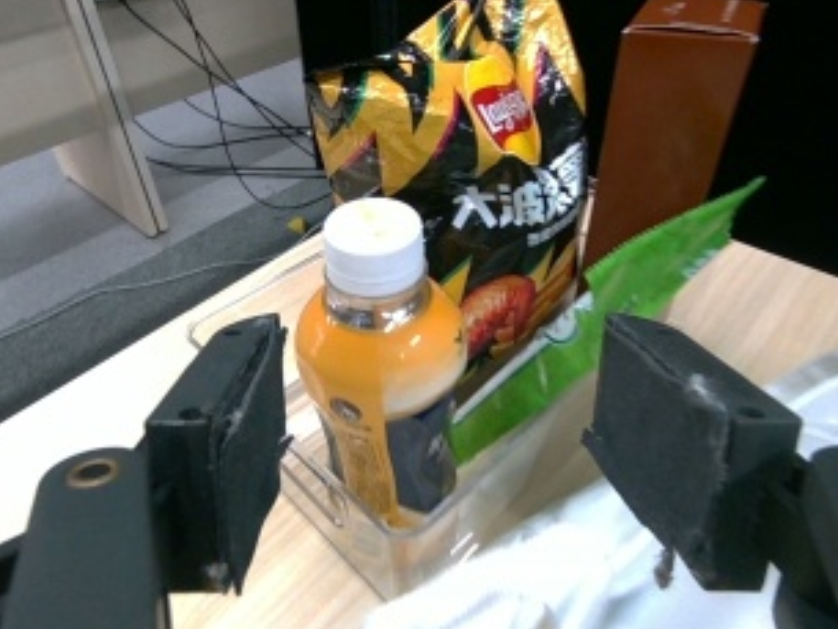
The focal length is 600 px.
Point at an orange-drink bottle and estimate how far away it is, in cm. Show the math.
Pixel: (377, 328)
Edge pixels: (301, 374), (465, 351)
Span in the image = √((465 - 301)² + (374 - 351)²) = 166 px
True span ≈ 5.5 cm
Distance from the camera = focal length × true span / span in the image = 600 × 5.5 / 166 = 19.9 cm
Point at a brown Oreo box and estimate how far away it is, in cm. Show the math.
Pixel: (693, 31)
Edge pixels: (607, 117), (721, 145)
Span in the image = √((721 - 607)² + (145 - 117)²) = 117 px
True span ≈ 4.9 cm
Distance from the camera = focal length × true span / span in the image = 600 × 4.9 / 117 = 25.1 cm
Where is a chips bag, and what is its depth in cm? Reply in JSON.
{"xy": [446, 116], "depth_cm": 24.8}
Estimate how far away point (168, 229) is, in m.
1.666
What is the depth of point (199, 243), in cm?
161.4
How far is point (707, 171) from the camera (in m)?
0.264
